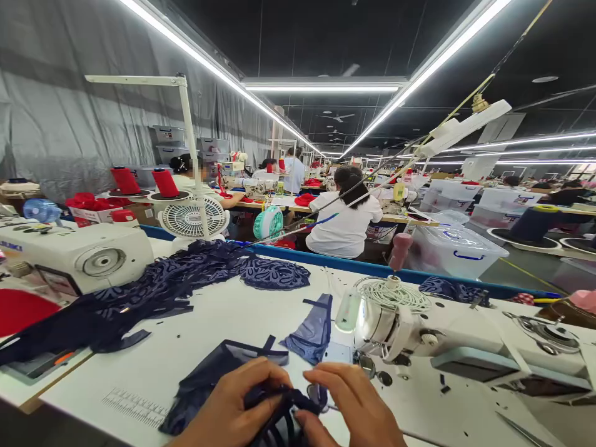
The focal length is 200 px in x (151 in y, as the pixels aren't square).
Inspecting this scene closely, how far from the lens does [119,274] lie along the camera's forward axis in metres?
0.459

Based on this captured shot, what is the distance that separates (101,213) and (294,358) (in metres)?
0.882

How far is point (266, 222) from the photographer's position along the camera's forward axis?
119.9cm

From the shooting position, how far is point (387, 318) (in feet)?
0.882

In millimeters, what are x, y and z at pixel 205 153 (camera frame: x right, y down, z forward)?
(-1747, -1754, 3592)

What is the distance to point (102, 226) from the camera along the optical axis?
1.576 feet

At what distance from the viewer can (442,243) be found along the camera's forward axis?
1466 millimetres

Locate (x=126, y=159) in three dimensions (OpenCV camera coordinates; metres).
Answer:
(-2.239, -1.121, 2.441)

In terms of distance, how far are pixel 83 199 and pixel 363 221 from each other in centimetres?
130.0

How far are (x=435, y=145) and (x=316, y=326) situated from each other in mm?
583

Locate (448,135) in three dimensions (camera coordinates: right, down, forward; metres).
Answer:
(0.312, -0.244, 0.425)

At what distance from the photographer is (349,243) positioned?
47.33 inches

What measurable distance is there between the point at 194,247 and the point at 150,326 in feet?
1.077

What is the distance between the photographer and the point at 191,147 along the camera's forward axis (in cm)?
52.6

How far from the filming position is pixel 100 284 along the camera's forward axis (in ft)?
1.406

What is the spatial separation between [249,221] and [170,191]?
1.839 meters

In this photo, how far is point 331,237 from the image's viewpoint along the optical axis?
1.213 m

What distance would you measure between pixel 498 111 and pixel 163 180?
81.2cm
